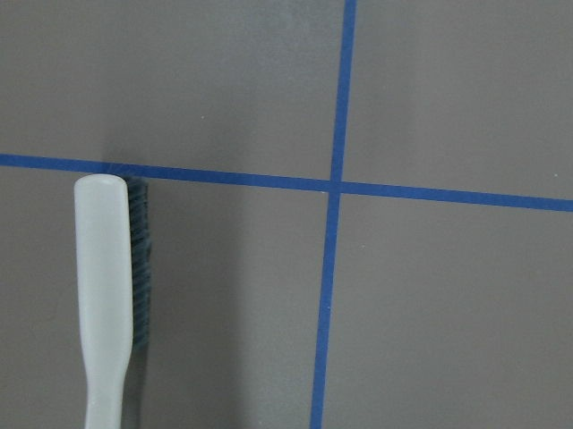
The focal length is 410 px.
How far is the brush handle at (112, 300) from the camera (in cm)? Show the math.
Actual span ≈ 3.7 cm
Edge pixels: (79, 302), (132, 300)
Span in pixels = √((132 - 79)² + (302 - 300)²) = 53 px
Depth = focal length × actual span / span in pixels = 410 × 3.7 / 53 = 28.6 cm
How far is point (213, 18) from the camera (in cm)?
34.6
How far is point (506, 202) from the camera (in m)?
0.35
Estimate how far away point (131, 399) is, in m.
0.35
